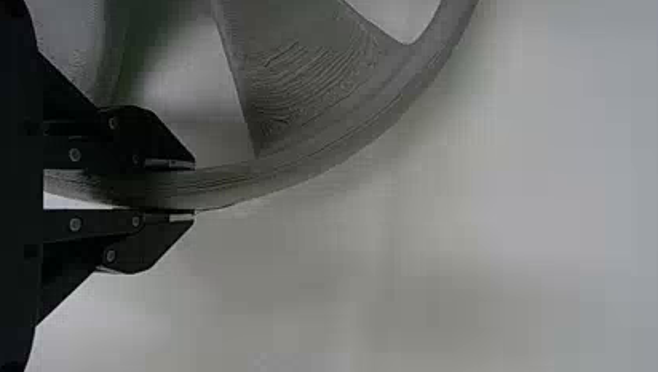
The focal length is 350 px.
Where along the depth axis is pixel (639, 101), counting from the camera? Use millimetres. Roughly is fine.
approx. 207mm
Estimate, in the real 3D scene, the distance from pixel (238, 280) to pixel (320, 340). Use millimetres. Roughly is fine.
approx. 54mm
How far from the camera would you say pixel (176, 270) is? Use millimetres. Roughly is fine.
approx. 178mm
Depth reading at pixel (540, 118)? Use millimetres. Roughly is fine.
approx. 202mm
please estimate depth for pixel (238, 280)
Use millimetres. Roughly is fine.
approx. 180mm
